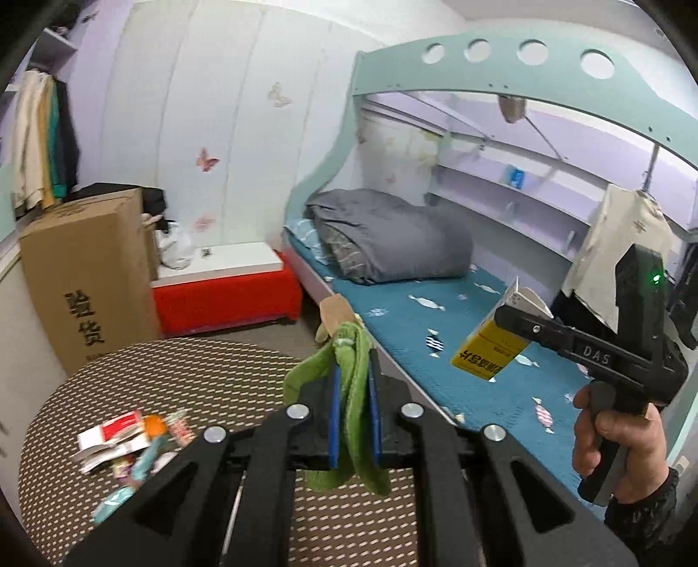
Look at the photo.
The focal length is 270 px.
**Question:** Locate a teal quilt with one point.
**Answer:** (396, 320)

